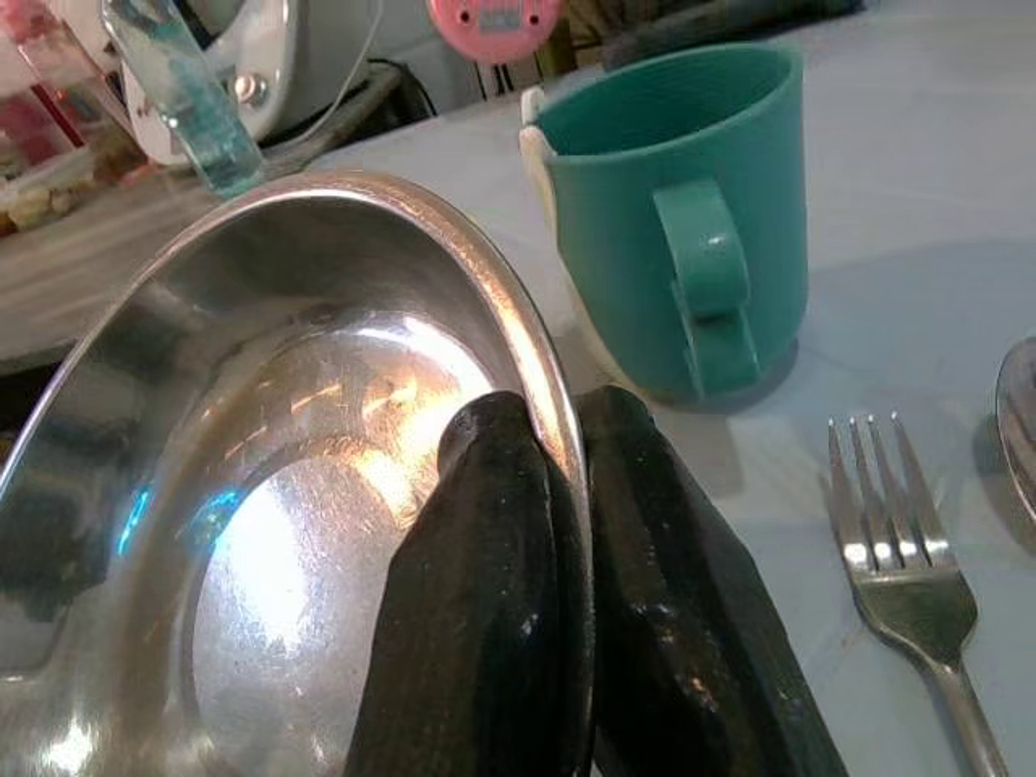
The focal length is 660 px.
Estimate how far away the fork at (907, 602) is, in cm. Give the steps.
Real size ≈ 2.2 cm
Opposite edges: (865, 620), (965, 579)
Size in pixels = √((965 - 865)² + (620 - 579)²) = 108 px
Distance from the camera = focal length · real size / size in pixels = 660 · 2.2 / 108 = 13.4 cm
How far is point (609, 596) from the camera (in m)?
0.06
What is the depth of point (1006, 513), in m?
0.15
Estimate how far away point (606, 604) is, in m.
0.06
